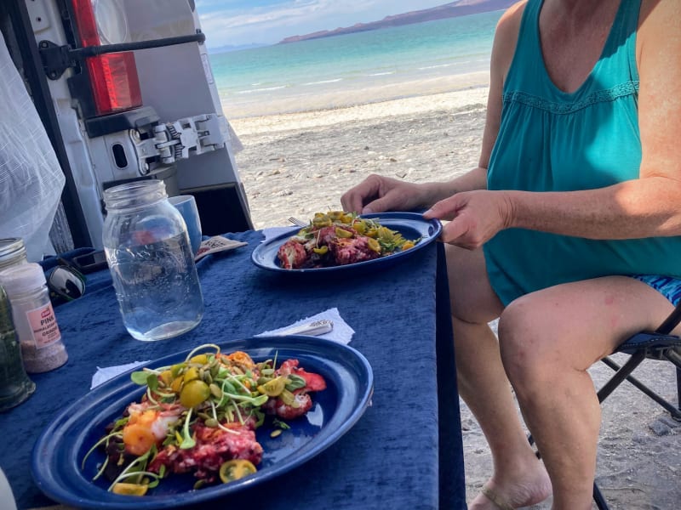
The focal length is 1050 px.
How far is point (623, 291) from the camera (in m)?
1.25
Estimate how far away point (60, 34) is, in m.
1.68
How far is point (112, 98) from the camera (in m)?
1.75
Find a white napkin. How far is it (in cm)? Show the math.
Position in the image: (330, 315)
Edges: (93, 376), (346, 323)
Span in pixels = √((346 - 93)² + (376 - 323)²) = 258 px
Real span ≈ 26.3 cm
Distance = focal length · real span / span in pixels = 1050 · 26.3 / 258 = 107.0 cm
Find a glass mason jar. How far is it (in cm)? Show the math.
Position in the image: (150, 261)
Edges: (131, 183), (168, 337)
Span in pixels = √((168 - 131)² + (337 - 183)²) = 158 px
Real span ≈ 17.3 cm
Distance = focal length · real span / span in pixels = 1050 · 17.3 / 158 = 115.0 cm
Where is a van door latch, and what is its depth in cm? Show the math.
Position in the image: (180, 139)
Edges: (135, 152), (226, 126)
Span in pixels = √((226 - 135)² + (152 - 126)²) = 95 px
Real span ≈ 16.8 cm
Distance = focal length · real span / span in pixels = 1050 · 16.8 / 95 = 185.7 cm
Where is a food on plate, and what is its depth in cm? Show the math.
Position in the image: (203, 419)
Edges: (83, 467), (315, 373)
Span in pixels = √((315 - 83)² + (467 - 373)²) = 250 px
Real span ≈ 21.1 cm
Distance = focal length · real span / span in pixels = 1050 · 21.1 / 250 = 88.6 cm
